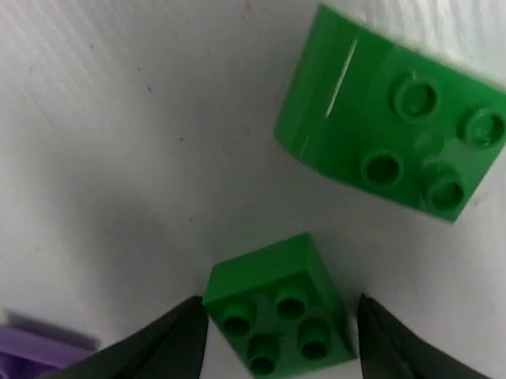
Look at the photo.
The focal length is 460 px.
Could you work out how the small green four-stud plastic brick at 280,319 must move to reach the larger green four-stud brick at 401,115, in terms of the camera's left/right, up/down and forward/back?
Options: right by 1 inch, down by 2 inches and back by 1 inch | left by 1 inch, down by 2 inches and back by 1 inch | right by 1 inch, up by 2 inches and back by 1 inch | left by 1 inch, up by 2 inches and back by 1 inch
right by 1 inch, up by 2 inches and back by 1 inch
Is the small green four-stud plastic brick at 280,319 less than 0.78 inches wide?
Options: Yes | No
No
